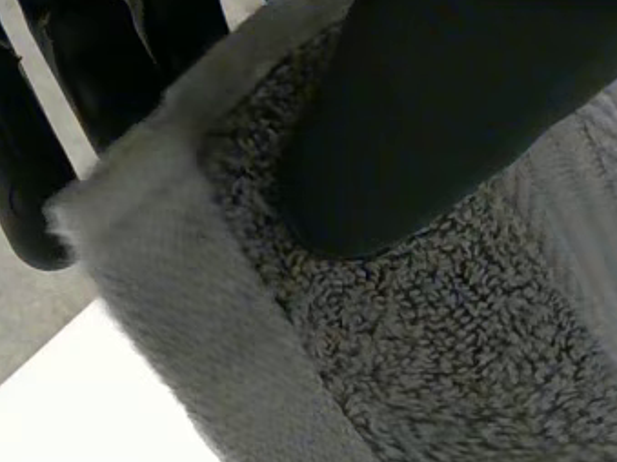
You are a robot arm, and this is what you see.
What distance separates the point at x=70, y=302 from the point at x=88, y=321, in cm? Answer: 3.6
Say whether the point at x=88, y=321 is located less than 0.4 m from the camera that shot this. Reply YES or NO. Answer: NO
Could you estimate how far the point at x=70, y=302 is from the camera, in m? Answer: 0.702
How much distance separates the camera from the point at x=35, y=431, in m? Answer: 0.562
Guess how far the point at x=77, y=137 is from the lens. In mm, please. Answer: 682
